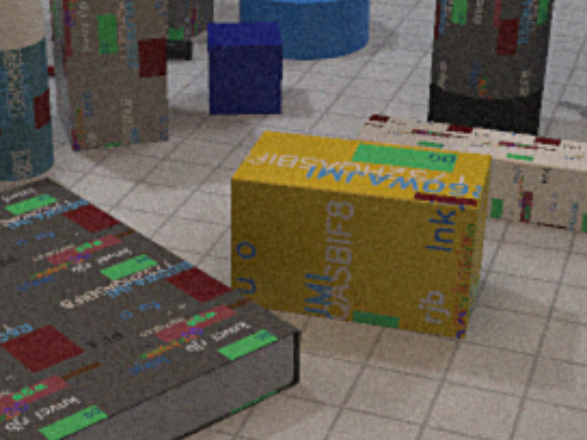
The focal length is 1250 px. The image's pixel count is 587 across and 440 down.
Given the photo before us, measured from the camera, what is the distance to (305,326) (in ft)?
2.151

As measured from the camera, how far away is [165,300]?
0.615 metres

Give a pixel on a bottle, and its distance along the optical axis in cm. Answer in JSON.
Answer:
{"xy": [1, 65], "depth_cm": 73.7}

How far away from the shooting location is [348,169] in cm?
65.1

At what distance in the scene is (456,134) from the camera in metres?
0.786

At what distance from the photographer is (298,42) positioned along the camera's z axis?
3.327 ft

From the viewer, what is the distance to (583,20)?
111.8cm

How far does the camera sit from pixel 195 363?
0.566 meters

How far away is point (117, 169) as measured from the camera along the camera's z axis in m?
0.827
